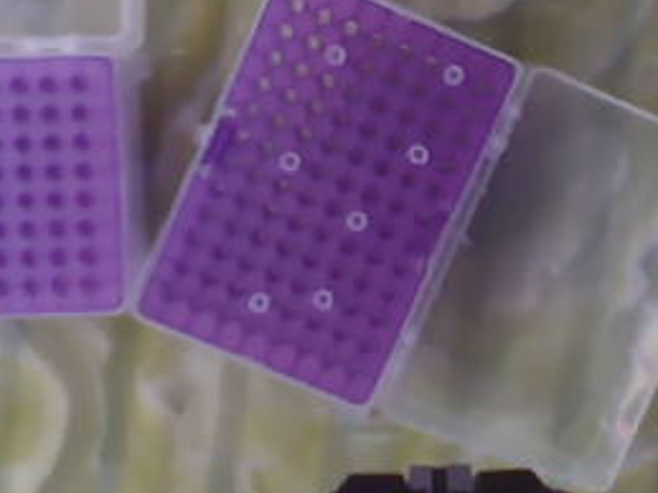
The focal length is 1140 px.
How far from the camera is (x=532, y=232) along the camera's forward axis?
398 mm

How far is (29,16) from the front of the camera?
0.403 m

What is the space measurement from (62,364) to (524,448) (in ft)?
0.546

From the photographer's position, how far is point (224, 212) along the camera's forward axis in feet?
1.194

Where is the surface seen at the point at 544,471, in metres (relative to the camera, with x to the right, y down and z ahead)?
(0.077, 0.081, 0.412)

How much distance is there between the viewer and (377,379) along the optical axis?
0.369m

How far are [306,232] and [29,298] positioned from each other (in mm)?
88

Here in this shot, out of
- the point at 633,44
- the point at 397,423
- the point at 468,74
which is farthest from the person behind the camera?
the point at 397,423

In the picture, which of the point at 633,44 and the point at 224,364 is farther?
the point at 224,364

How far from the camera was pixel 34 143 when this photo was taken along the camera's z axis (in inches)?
14.37

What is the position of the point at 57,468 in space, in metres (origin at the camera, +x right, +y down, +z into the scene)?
(-0.095, 0.078, 0.430)

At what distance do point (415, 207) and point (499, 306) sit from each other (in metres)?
0.067

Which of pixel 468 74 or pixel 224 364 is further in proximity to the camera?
pixel 224 364

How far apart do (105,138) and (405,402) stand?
140 mm

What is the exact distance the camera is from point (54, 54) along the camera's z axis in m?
0.360

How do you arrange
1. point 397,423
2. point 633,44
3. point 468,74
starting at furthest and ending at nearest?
point 397,423, point 633,44, point 468,74

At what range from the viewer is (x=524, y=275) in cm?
40.1

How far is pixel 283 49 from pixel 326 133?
0.095 ft

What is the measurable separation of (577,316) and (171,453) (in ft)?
0.502

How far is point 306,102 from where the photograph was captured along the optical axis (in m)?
0.356

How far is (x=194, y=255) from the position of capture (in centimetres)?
36.8

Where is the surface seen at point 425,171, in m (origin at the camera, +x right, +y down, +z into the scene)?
(0.030, -0.023, 0.354)
